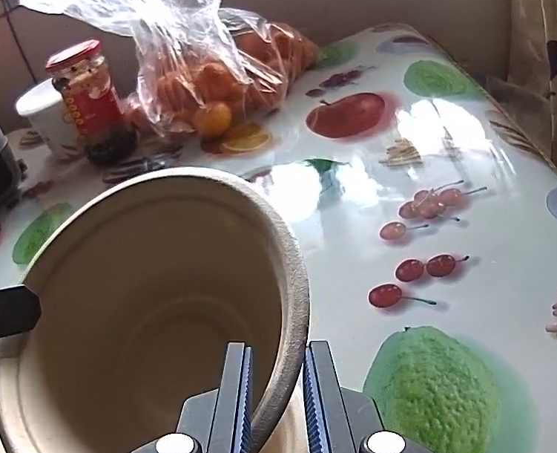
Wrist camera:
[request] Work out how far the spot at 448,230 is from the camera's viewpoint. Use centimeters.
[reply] 29.7 cm
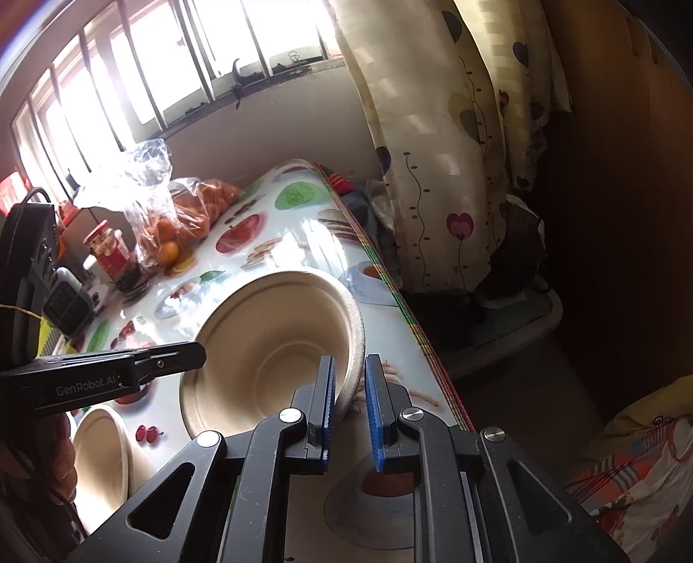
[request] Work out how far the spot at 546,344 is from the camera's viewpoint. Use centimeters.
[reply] 62.5 cm
